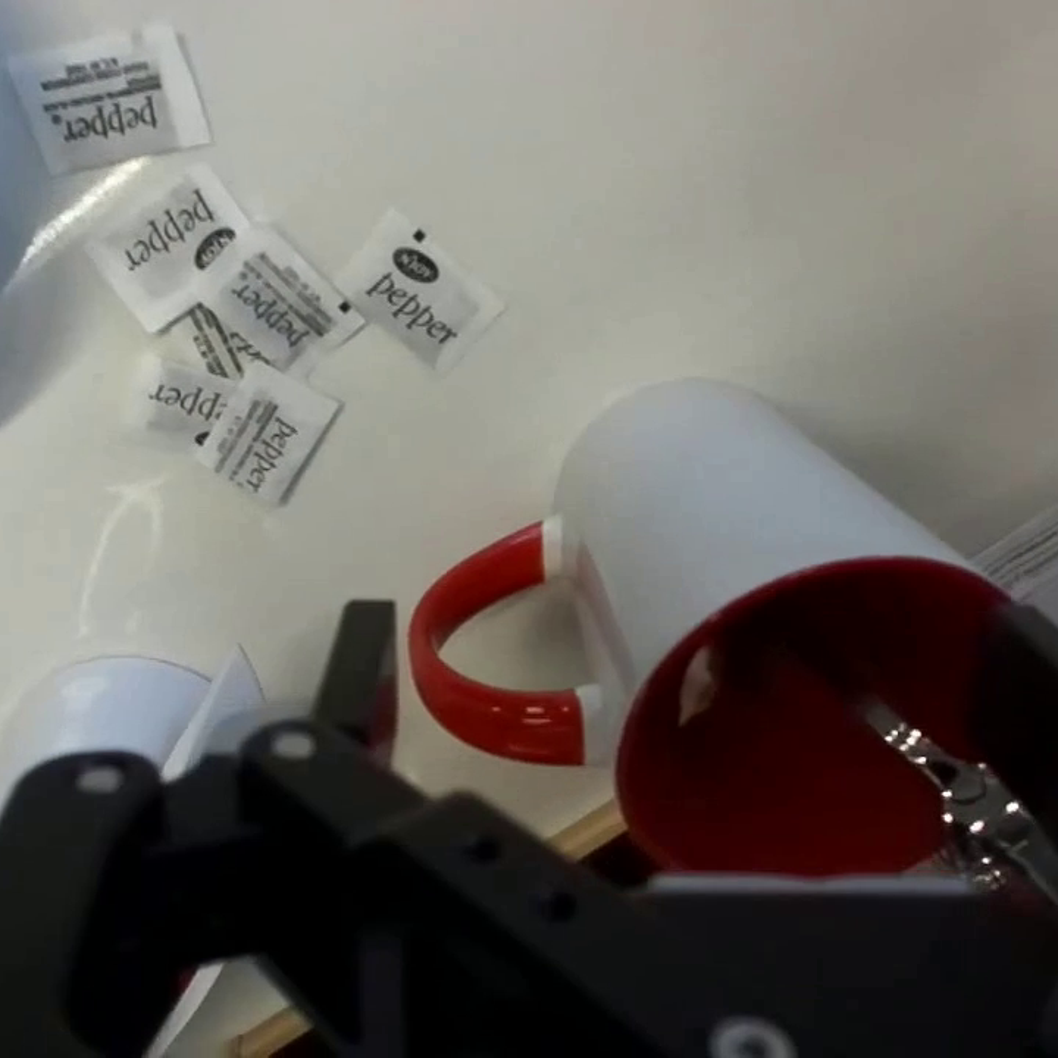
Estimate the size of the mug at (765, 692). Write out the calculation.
Actual span ≈ 12.2 cm
Opposite edges: (547, 517), (945, 837)
Span in pixels = √((945 − 547)² + (837 − 517)²) = 511 px
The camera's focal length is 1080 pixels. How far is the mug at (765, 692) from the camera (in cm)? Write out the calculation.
Distance = focal length × actual span ÷ span in pixels = 1080 × 12.2 ÷ 511 = 25.8 cm
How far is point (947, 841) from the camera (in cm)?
23.3
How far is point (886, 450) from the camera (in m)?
0.313
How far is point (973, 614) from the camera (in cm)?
21.0
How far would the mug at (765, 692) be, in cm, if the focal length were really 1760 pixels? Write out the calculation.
Distance = focal length × actual span ÷ span in pixels = 1760 × 12.2 ÷ 511 = 42.0 cm
